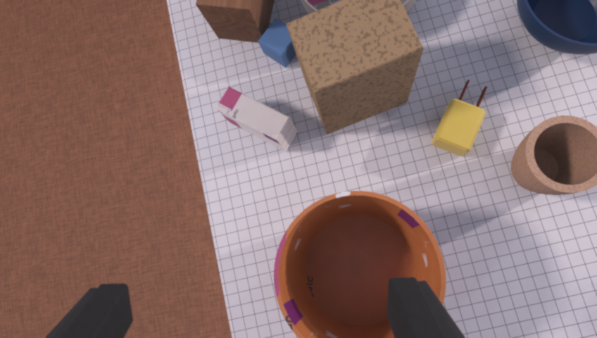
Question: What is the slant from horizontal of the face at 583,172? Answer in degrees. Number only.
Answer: 84

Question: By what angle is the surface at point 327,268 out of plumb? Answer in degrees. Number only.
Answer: 90

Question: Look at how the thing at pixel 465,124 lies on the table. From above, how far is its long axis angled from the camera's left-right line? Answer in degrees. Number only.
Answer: 65

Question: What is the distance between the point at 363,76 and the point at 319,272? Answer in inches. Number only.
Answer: 6

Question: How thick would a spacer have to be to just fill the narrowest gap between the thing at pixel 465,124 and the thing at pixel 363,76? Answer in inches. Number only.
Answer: 1

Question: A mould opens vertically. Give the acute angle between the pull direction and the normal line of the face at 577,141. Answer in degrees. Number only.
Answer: 84

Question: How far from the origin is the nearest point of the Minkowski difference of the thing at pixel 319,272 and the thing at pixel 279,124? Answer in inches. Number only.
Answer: 2

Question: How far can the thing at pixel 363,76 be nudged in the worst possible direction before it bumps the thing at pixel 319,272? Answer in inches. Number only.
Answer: 2

